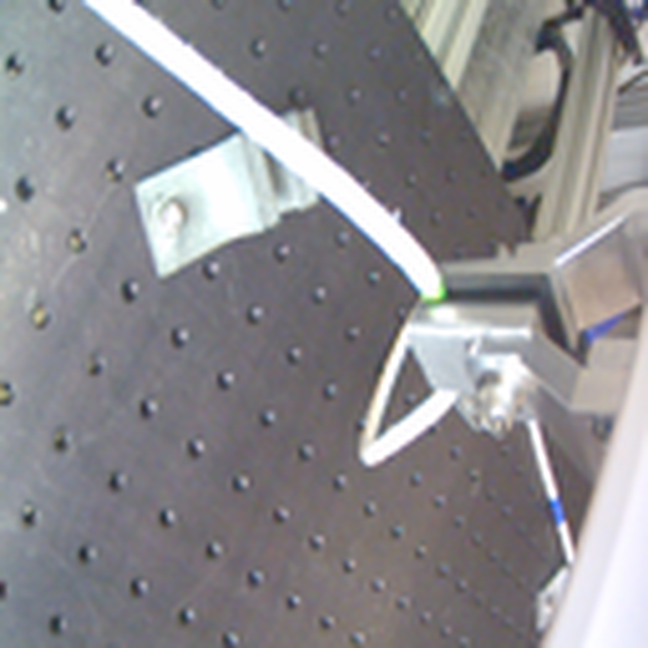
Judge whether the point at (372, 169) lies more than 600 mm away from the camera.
no
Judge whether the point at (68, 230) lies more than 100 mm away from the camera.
yes
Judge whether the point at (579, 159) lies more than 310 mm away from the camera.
yes
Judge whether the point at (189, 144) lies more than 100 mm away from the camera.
yes
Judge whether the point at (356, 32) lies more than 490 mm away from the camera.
no
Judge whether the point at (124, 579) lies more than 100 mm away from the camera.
yes
